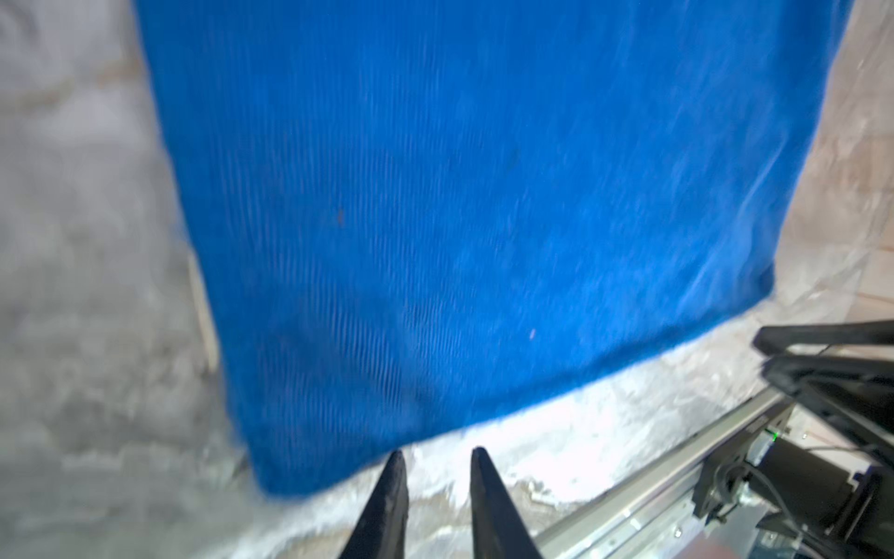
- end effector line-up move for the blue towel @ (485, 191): right: 0.014 m, then up: 0.071 m
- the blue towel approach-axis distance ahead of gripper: 0.028 m
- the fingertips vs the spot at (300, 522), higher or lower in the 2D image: higher
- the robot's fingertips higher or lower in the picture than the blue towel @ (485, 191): lower
